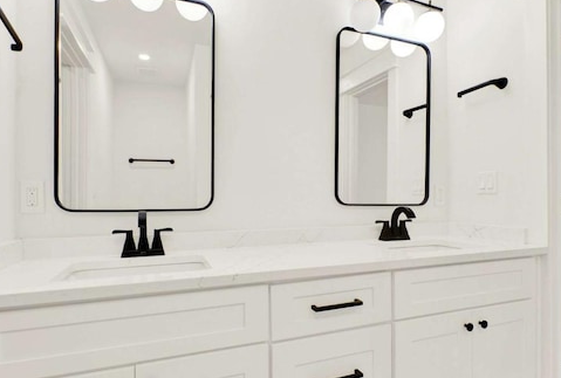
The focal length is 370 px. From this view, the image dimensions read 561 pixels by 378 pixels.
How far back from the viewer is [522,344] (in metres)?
1.56

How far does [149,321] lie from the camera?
39.9 inches

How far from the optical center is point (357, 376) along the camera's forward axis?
123 centimetres

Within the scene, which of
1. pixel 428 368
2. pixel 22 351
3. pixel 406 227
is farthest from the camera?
pixel 406 227

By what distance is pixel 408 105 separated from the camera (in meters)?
2.08

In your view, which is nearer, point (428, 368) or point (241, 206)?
point (428, 368)

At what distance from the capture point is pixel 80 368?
0.95m

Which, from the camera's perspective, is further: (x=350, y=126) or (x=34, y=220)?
(x=350, y=126)

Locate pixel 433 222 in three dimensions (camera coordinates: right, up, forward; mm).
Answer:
(869, -193, 2085)

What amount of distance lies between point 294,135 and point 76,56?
97 centimetres

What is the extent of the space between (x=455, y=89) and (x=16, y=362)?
2249 millimetres

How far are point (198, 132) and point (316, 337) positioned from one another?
0.99 metres

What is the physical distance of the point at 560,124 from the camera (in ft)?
5.22

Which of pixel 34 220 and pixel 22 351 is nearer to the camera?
pixel 22 351

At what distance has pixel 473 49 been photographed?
1.99 m

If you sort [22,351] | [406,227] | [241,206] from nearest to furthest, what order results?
1. [22,351]
2. [241,206]
3. [406,227]

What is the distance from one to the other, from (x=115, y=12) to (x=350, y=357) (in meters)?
1.61

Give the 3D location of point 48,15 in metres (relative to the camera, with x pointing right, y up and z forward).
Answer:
(-0.90, 0.67, 1.48)

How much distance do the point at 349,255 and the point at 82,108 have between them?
3.95ft

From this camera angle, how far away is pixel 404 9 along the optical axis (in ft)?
6.37

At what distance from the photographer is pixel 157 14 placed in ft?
5.29

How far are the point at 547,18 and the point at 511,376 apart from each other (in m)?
1.54

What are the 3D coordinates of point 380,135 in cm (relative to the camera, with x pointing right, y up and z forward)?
(53, 29, 199)
